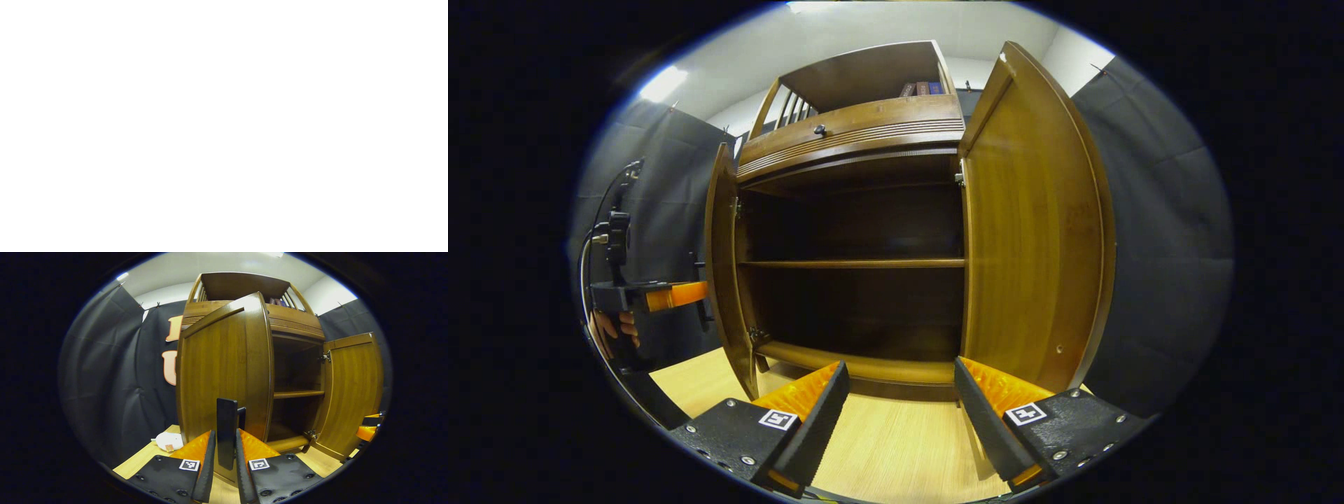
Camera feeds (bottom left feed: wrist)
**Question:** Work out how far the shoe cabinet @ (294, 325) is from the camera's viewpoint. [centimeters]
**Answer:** About 29.4 centimeters from the camera.

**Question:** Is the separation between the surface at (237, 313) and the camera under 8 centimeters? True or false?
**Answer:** false

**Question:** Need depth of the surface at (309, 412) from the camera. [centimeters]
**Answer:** Somewhere near 40.3 centimeters.

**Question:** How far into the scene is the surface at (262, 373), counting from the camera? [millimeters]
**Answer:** I'd estimate 135 millimeters.

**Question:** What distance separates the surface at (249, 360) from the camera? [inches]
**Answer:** Roughly 5.9 inches from the viewpoint.

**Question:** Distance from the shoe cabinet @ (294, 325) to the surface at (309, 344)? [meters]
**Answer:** About 0.116 meters.

